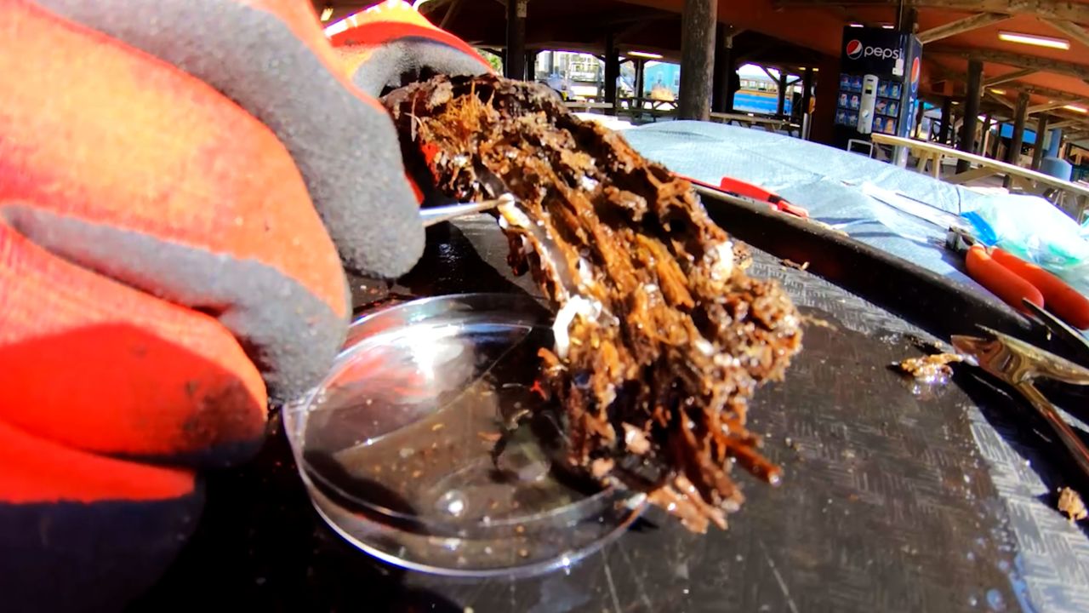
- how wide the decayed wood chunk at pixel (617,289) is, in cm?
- Roughly 5.2 cm.
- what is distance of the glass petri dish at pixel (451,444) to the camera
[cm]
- I'd estimate 19.1 cm.
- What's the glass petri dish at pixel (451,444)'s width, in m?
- Probably around 0.079 m.
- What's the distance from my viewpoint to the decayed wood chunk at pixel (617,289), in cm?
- 19.1 cm from the camera.
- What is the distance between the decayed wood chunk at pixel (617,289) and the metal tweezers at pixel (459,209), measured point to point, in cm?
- Around 5.6 cm, point to point.
